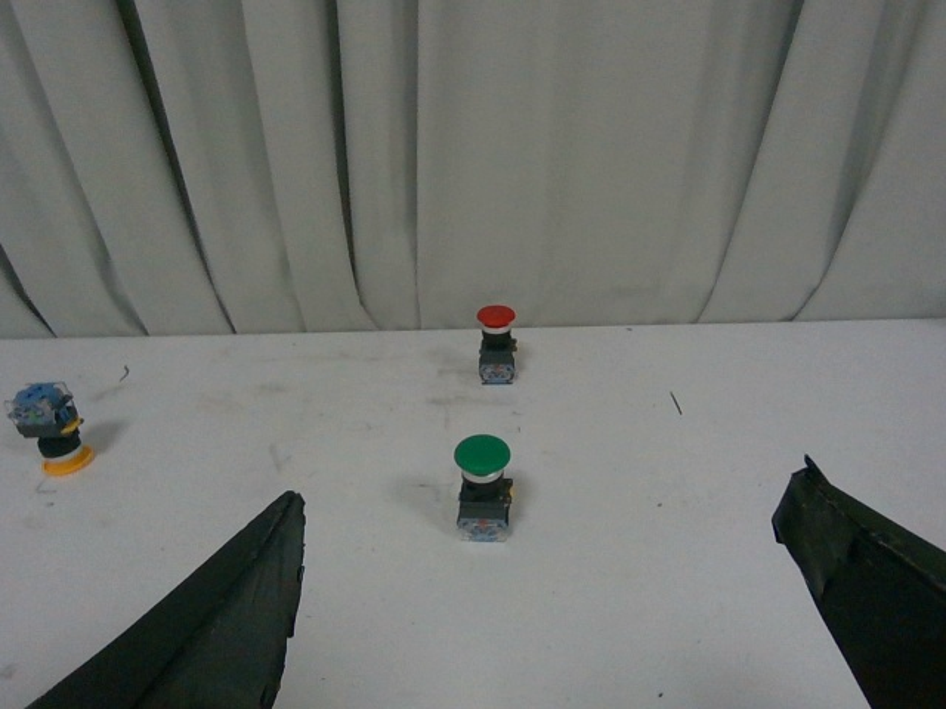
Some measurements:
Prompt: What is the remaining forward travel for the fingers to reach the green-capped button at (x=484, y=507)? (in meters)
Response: Around 0.226 m to go.

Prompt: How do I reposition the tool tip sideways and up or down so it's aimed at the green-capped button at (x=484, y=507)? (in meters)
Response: It needs 0.002 m left and 0.221 m down.

